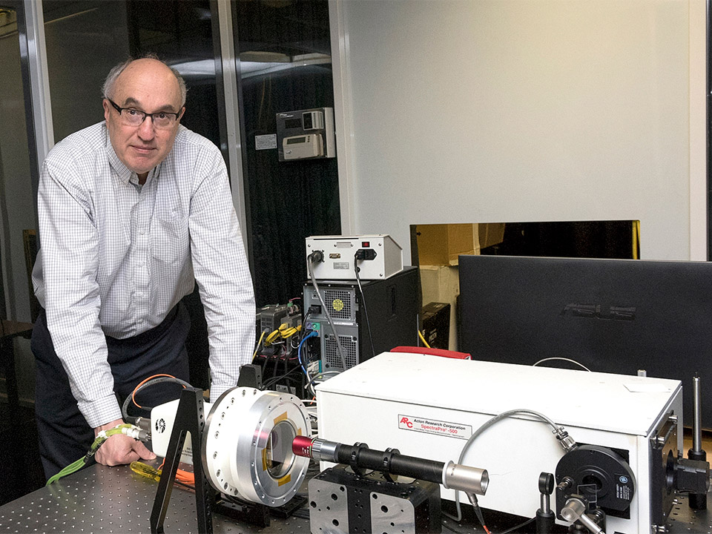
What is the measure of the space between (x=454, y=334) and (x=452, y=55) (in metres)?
1.30

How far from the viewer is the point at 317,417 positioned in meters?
1.27

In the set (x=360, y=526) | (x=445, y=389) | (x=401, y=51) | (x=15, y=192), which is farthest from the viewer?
(x=401, y=51)

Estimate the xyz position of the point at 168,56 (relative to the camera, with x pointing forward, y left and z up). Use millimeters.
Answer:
(3116, 970, 1089)

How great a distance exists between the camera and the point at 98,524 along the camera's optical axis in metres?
1.06

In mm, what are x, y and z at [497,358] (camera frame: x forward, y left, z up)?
(1335, -309, -200)

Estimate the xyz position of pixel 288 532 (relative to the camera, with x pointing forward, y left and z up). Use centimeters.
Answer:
(103, 11, -45)

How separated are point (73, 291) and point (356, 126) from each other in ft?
6.56

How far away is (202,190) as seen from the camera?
1702 mm

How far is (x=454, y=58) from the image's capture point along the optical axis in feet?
9.29

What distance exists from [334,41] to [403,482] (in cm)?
271

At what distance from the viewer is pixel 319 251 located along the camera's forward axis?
2243 millimetres

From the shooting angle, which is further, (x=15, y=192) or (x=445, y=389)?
(x=15, y=192)

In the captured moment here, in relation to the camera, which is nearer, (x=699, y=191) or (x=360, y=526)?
(x=360, y=526)

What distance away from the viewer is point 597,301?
3.94 feet

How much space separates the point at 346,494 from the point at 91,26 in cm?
250

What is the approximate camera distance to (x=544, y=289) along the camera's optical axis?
126 cm

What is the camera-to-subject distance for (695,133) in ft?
7.67

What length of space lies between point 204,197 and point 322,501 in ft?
3.37

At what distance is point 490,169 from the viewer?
2797 mm

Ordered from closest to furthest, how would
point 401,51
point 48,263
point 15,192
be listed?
1. point 48,263
2. point 15,192
3. point 401,51

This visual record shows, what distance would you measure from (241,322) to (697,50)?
1.98 meters

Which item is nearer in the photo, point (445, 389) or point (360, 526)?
point (360, 526)
